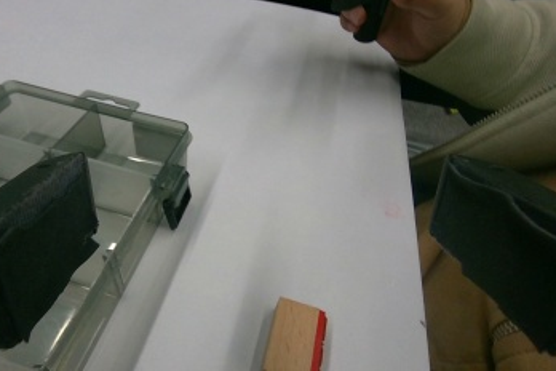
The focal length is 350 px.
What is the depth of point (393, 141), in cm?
29.1
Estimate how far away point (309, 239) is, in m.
0.213
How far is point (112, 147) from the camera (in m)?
0.242
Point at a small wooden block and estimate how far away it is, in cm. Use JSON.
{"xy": [301, 320], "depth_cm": 16.2}
